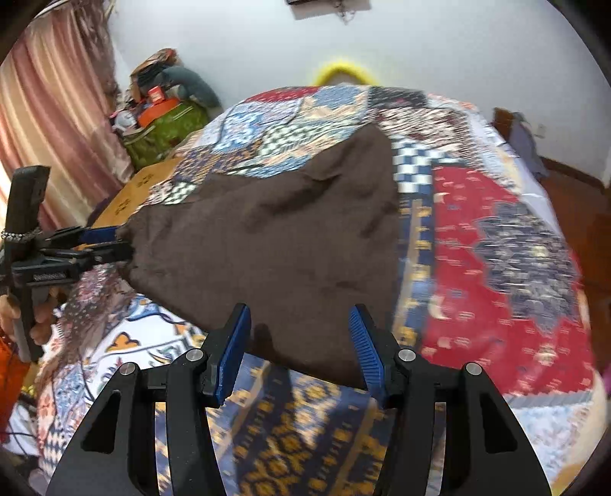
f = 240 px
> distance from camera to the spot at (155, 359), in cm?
14.1 centimetres
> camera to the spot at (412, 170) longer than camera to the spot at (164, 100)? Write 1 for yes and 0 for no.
0
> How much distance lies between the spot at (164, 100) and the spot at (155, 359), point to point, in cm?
162.1 centimetres
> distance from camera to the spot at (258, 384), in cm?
13.2 centimetres
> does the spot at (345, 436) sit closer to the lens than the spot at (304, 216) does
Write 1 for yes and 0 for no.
1
